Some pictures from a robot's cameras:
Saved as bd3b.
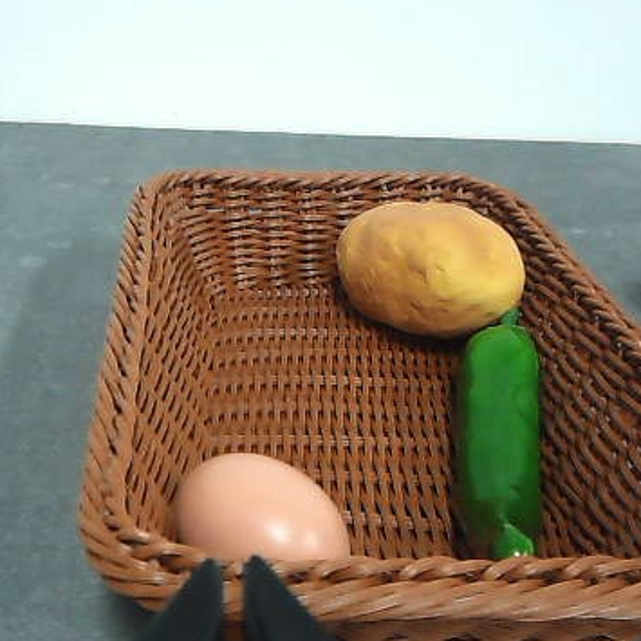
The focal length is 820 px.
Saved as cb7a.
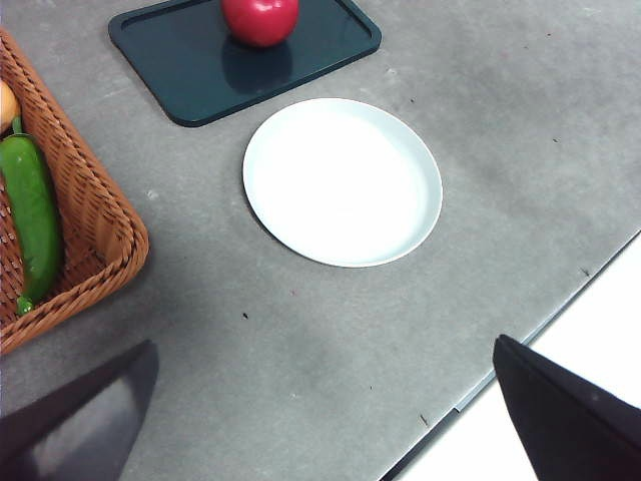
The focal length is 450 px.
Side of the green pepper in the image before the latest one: right.
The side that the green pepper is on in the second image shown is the left.
